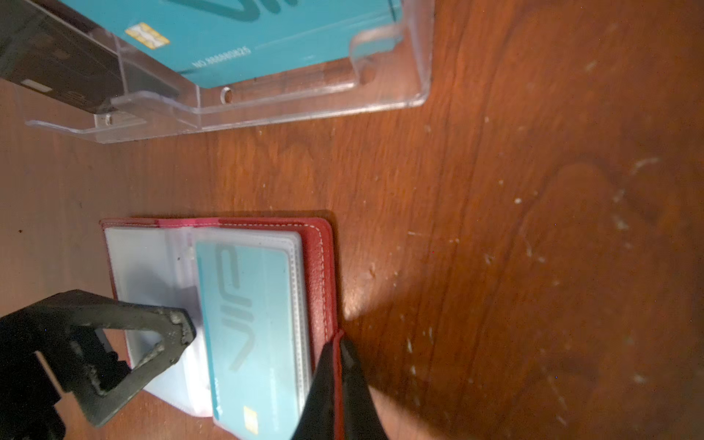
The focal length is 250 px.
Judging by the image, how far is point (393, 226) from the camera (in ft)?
0.274

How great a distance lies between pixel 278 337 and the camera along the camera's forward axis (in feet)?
0.318

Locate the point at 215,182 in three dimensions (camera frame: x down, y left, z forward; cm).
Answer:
(-1.4, 5.8, 11.8)

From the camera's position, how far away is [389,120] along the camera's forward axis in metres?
0.080

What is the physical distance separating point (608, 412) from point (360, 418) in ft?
0.213

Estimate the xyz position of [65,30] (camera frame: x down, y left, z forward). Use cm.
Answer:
(-5.8, 9.2, 8.3)

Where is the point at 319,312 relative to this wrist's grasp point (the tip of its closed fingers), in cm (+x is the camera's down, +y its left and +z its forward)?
(-1.5, 0.6, 0.1)

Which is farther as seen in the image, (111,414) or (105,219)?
(105,219)

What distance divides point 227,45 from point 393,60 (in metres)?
0.054

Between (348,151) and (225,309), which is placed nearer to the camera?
(348,151)

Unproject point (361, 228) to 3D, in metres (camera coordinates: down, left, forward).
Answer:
(0.005, -0.009, 0.088)

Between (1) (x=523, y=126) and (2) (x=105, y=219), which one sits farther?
(2) (x=105, y=219)

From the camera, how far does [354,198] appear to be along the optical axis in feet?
0.290

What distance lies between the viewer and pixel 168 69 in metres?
0.098

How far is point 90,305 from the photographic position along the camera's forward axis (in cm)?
11.7

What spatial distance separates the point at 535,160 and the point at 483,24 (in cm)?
3.7

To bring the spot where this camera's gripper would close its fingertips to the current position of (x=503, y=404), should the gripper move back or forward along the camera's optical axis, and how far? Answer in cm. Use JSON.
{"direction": "back", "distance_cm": 1.9}

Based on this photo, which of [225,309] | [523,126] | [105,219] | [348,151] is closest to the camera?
[523,126]

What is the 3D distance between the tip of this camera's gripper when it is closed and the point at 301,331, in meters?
0.015

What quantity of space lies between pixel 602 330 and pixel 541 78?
6.2 centimetres

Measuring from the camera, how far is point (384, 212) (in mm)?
84

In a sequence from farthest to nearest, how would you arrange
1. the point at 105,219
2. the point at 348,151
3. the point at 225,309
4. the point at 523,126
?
the point at 105,219 > the point at 225,309 > the point at 348,151 > the point at 523,126

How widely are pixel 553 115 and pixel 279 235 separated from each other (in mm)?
89

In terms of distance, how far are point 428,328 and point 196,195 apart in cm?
11.9

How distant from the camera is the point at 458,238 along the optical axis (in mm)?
75

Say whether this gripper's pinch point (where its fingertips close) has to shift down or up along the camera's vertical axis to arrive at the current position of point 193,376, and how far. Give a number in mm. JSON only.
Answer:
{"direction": "down", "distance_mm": 27}

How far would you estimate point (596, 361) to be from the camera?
0.064m
